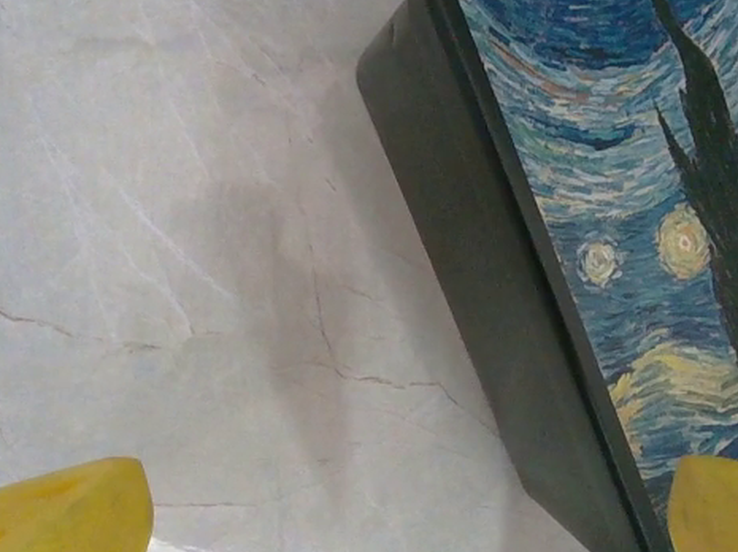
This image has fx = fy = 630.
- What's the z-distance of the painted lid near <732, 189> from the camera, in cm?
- About 13.5 centimeters from the camera.
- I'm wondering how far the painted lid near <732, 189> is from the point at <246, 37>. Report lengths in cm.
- roughly 14.3 centimeters
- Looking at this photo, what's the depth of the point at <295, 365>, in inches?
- Its depth is about 8.0 inches.
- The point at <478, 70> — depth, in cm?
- 11.9 centimeters.
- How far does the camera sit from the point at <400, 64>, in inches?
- Around 5.7 inches.
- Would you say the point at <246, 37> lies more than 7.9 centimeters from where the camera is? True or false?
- true
